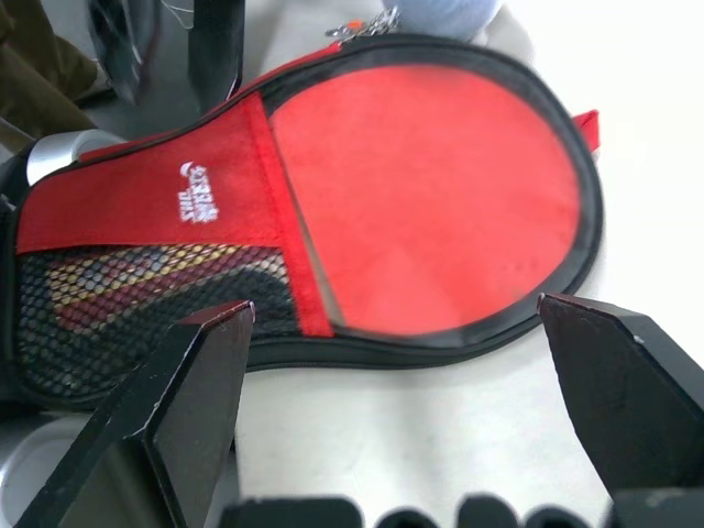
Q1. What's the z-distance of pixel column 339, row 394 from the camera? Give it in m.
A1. 0.186 m.

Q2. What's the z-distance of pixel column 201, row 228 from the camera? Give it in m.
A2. 0.194 m.

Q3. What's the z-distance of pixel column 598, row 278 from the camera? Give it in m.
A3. 0.208 m.

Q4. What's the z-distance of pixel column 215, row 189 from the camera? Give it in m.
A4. 0.201 m.

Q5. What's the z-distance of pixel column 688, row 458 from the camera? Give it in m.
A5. 0.060 m.

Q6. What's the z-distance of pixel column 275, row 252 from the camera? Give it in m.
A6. 0.192 m.

